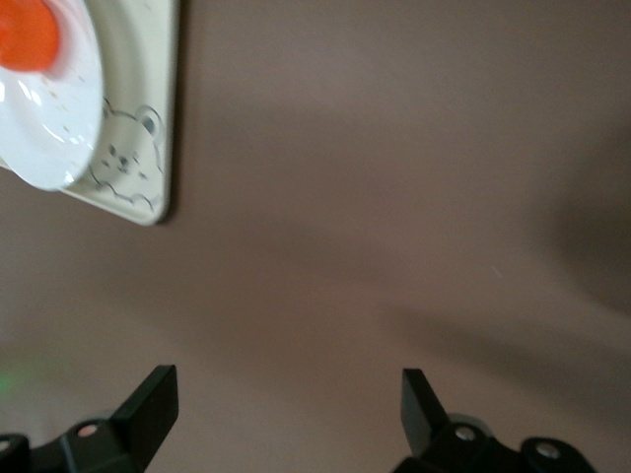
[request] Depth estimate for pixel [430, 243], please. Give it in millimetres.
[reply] 264
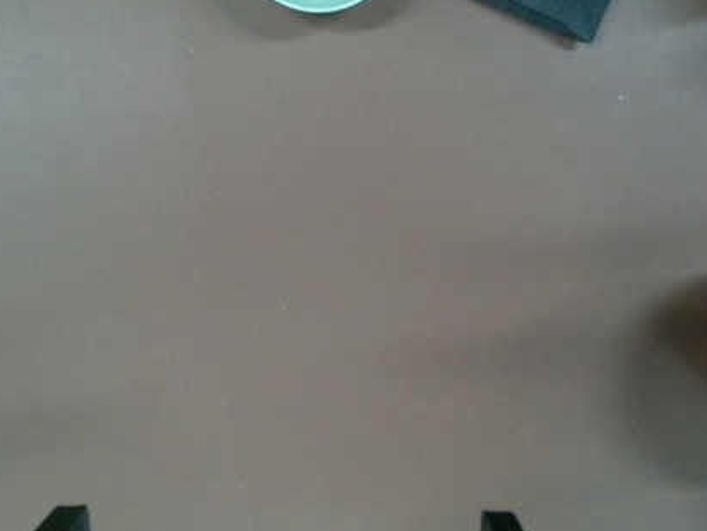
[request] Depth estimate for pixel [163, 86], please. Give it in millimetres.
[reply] 507
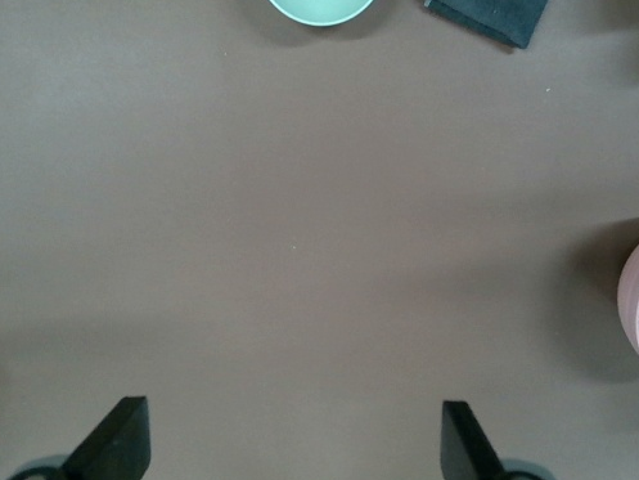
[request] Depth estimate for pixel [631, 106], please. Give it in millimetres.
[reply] 508
